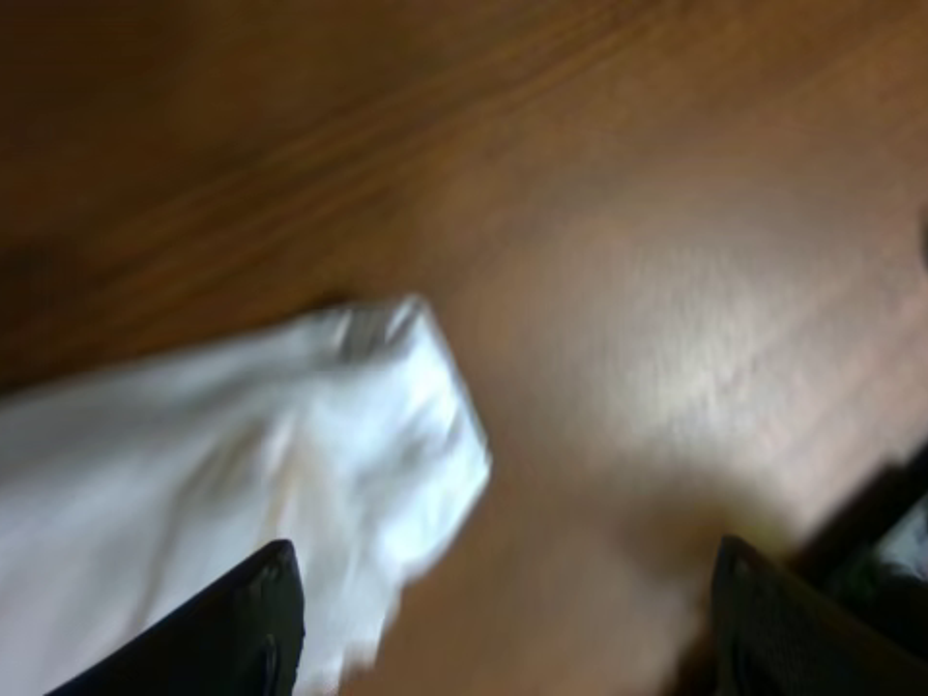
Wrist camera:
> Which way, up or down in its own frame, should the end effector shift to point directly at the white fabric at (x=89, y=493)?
Move down.
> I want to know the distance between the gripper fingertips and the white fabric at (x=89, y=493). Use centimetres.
Something like 21.7 centimetres.
